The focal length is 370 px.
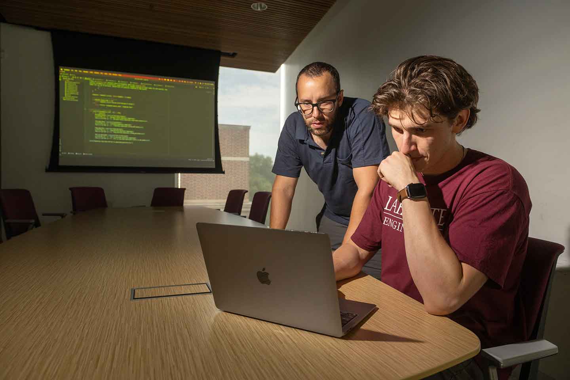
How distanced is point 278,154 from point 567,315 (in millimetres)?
1908

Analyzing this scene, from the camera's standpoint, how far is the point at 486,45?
2756mm

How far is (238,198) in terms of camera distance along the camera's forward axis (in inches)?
175

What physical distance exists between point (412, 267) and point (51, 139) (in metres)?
5.85

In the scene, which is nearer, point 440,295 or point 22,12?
point 440,295

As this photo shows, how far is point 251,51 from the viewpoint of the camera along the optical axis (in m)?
5.81

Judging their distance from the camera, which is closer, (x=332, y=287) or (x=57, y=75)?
(x=332, y=287)

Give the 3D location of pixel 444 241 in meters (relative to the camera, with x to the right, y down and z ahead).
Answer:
(0.41, 0.13, 0.97)

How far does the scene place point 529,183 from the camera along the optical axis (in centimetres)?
240

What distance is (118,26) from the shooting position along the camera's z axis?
200 inches

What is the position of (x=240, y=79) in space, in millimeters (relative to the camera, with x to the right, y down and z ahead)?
(-2037, -4998, 17000)

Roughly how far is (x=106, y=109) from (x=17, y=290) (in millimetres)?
4995

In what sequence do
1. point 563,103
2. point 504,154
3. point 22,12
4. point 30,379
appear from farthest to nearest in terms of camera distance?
1. point 22,12
2. point 504,154
3. point 563,103
4. point 30,379

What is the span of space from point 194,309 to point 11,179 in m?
5.74

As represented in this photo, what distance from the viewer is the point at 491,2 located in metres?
2.70

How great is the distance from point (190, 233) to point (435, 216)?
59.2 inches

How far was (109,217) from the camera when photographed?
3.17 metres

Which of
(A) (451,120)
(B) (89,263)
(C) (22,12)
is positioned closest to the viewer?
(A) (451,120)

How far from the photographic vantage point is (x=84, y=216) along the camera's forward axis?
329 cm

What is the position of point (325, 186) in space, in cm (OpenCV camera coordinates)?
(25, -2, 235)

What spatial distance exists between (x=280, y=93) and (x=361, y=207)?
18.5 ft

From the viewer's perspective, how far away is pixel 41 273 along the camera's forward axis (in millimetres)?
1270

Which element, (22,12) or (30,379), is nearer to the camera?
(30,379)
